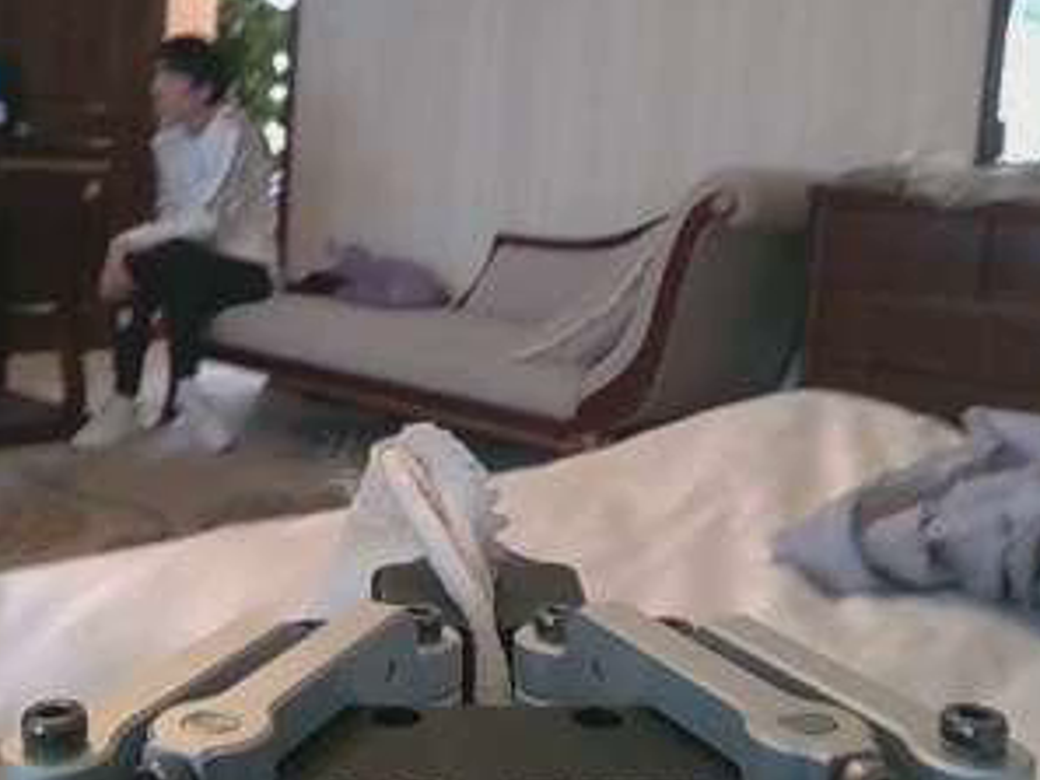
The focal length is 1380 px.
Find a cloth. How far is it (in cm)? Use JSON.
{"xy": [215, 173], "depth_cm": 398.9}
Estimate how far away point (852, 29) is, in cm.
358.8
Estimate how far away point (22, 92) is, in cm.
381.9
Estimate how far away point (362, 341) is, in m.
3.768
